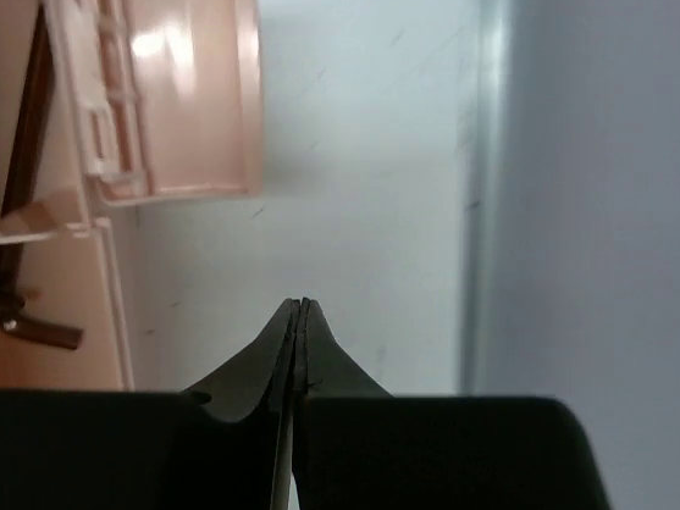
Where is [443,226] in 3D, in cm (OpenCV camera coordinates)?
(6.5, -1.8, 30.3)

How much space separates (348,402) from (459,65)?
283mm

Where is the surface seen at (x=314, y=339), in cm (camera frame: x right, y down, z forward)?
(-0.6, 1.9, 10.6)

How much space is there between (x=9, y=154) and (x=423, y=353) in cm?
26.5

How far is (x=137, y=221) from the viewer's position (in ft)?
0.834

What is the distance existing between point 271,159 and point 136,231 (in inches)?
3.29

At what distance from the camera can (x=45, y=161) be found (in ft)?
0.759

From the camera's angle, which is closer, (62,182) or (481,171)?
(62,182)

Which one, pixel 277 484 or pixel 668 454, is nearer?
pixel 277 484

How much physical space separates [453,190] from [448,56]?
0.256ft

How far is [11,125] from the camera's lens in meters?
0.224

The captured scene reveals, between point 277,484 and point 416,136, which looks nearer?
point 277,484

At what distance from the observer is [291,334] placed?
0.110m

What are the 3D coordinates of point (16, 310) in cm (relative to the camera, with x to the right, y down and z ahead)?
(-17.1, 2.9, 24.4)

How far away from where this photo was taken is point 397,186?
0.288m

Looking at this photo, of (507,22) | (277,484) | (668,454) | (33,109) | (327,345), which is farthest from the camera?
(507,22)

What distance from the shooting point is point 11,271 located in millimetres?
238

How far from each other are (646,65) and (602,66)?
0.027 metres

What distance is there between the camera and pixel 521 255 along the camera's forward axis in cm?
32.5

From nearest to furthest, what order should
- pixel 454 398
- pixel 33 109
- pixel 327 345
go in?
pixel 454 398
pixel 327 345
pixel 33 109

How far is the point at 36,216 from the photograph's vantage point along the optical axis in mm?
229

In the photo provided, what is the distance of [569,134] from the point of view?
0.916ft

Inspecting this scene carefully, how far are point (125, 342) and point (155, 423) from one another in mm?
265
